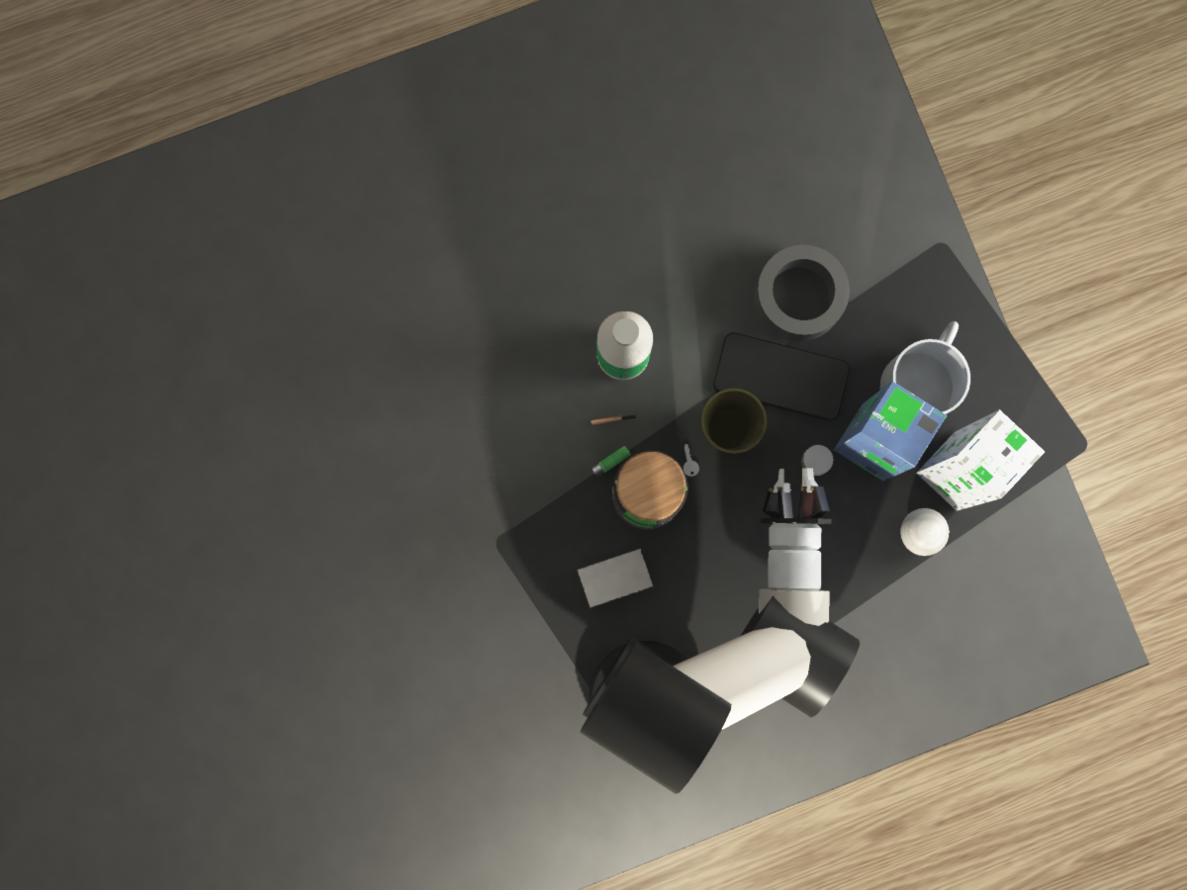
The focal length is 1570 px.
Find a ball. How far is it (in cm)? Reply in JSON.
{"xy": [924, 531], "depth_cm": 186.1}
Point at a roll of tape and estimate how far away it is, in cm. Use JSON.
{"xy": [820, 267], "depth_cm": 191.8}
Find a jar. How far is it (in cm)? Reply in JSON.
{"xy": [649, 489], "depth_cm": 178.6}
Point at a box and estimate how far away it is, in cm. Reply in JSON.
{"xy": [980, 462], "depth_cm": 171.3}
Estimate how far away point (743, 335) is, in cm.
193.5
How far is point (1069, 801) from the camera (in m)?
2.631
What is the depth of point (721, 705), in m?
1.529
